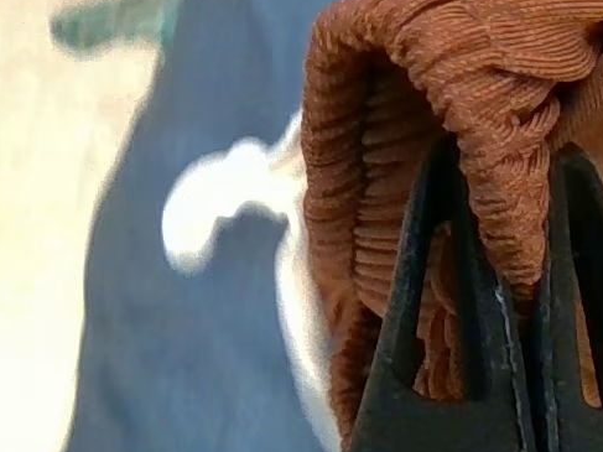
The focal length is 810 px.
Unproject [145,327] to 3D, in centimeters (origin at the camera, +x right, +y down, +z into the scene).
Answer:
(-5.3, 3.5, 29.3)

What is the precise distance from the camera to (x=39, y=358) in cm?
83.1

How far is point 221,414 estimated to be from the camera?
0.259 m

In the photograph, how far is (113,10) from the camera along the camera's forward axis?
85.1 centimetres

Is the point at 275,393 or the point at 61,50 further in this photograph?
the point at 61,50

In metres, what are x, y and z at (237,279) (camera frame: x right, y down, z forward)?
(-0.019, 0.017, 0.262)

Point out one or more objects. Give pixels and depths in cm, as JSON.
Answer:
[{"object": "drawstring", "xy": [221, 201], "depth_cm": 27.2}]

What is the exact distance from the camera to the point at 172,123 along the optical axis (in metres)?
0.298

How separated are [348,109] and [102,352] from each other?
0.215 meters

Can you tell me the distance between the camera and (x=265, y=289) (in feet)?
0.839

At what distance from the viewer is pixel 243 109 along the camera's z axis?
0.274 m

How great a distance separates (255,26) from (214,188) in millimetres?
57

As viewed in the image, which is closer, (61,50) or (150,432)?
(150,432)

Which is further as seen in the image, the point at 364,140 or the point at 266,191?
the point at 266,191

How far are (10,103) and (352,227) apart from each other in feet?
2.498

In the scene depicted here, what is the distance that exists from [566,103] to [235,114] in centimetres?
17.0

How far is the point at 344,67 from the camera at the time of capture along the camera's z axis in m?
0.117

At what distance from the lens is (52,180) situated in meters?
0.841
